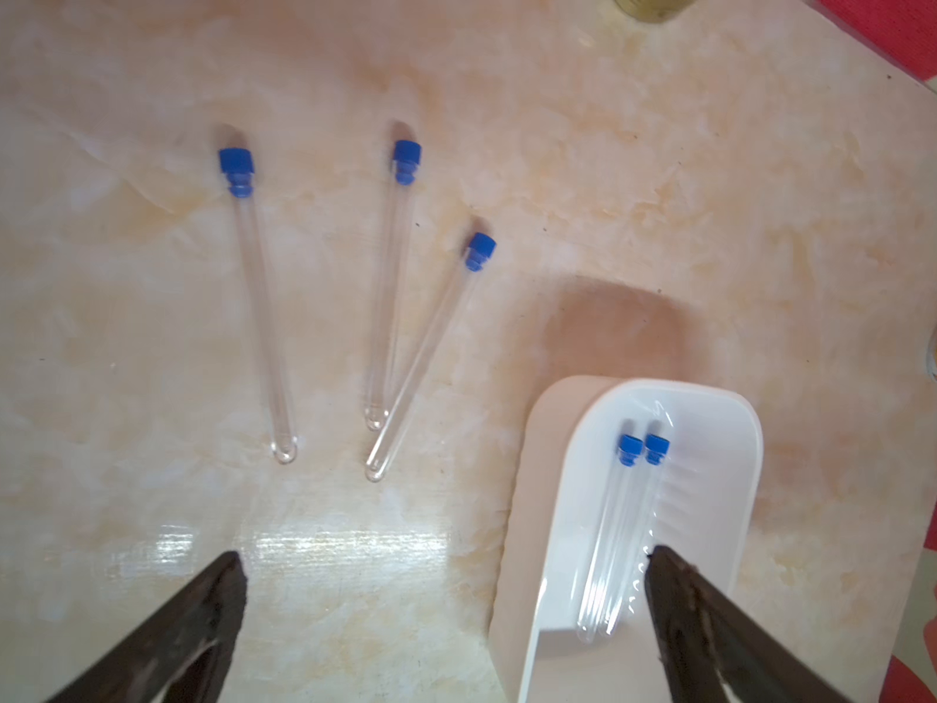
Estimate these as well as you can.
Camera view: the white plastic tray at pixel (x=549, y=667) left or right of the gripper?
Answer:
right
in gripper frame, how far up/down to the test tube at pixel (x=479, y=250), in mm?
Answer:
26 millimeters up
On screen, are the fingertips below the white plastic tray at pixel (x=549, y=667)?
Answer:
no
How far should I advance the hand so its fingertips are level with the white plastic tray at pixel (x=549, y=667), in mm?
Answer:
112 millimeters
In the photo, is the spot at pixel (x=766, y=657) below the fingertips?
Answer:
yes
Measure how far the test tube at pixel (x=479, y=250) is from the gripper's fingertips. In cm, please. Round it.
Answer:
19 centimeters
